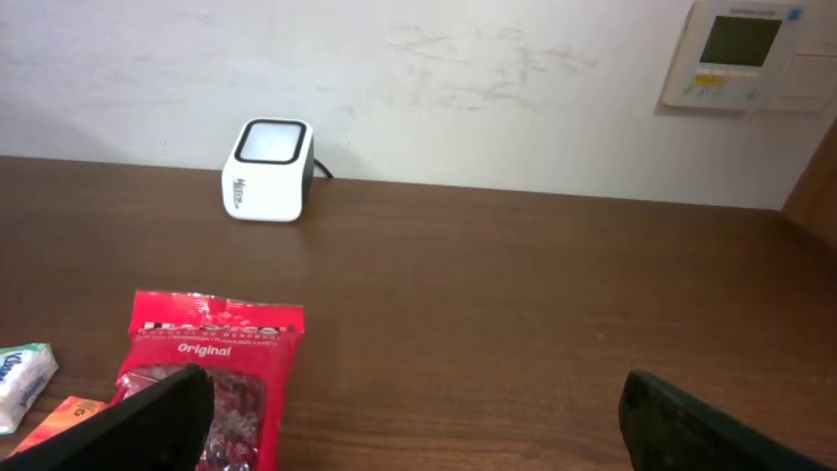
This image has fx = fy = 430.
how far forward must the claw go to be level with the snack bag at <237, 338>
146 millimeters or so.

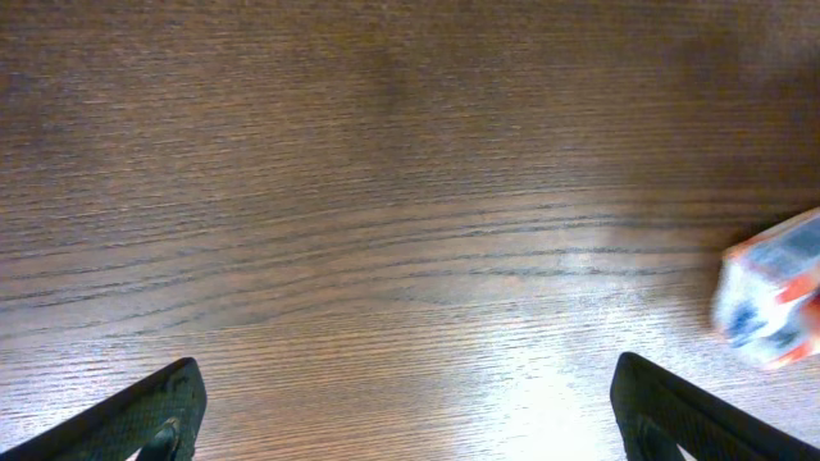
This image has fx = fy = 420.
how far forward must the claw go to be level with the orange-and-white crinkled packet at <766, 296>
80 millimeters or so.

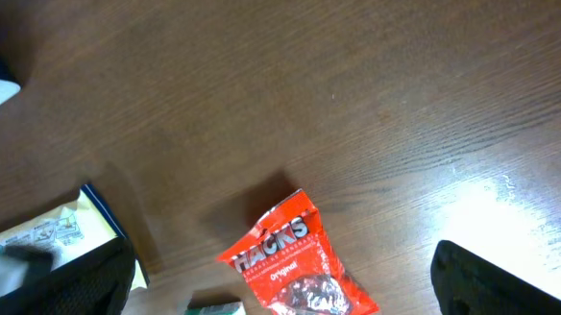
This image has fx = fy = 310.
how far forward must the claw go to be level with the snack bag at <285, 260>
163 millimeters or so.

